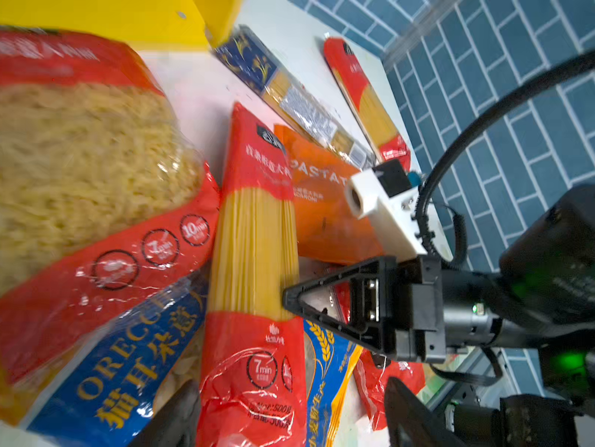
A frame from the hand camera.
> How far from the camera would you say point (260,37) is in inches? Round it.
About 16 in.
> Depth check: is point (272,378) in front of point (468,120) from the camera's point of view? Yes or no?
Yes.
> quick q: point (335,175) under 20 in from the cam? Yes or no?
Yes.
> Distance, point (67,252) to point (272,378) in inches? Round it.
About 5 in.
